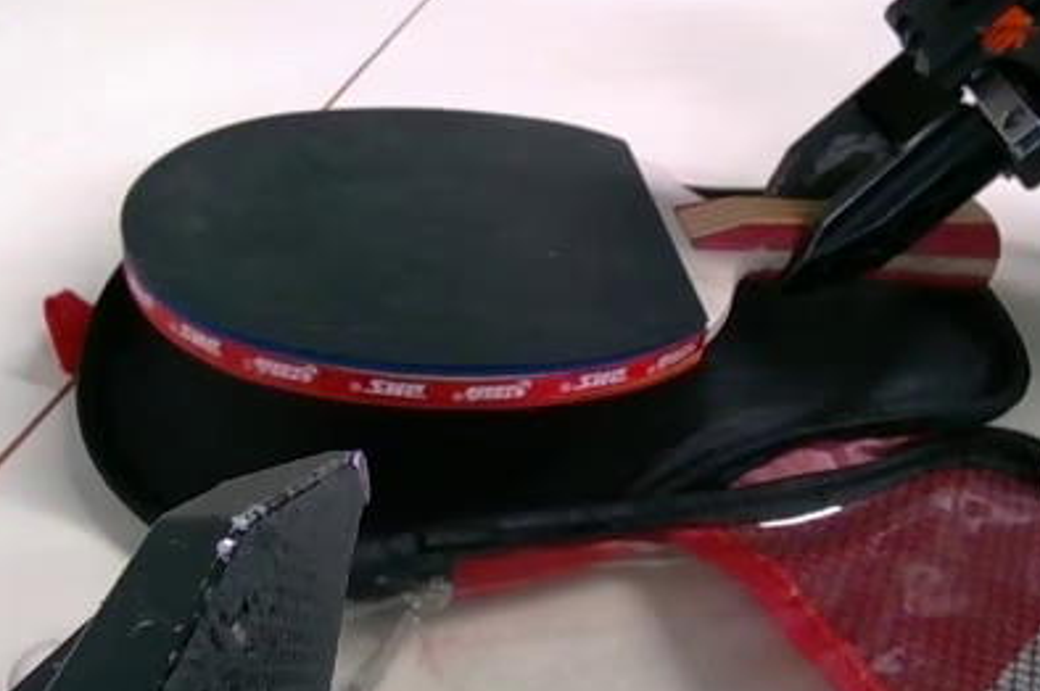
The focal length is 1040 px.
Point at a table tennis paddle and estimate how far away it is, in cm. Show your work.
Pixel: (381, 259)
Edge pixels: (123, 236), (736, 283)
Size in the image = √((736 − 123)² + (283 − 236)²) = 615 px
True size ≈ 15.4 cm
Depth = focal length × true size ÷ size in the image = 1040 × 15.4 ÷ 615 = 26.0 cm
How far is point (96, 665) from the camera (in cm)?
6.2
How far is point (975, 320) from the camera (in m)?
0.311
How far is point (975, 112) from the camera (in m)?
0.263
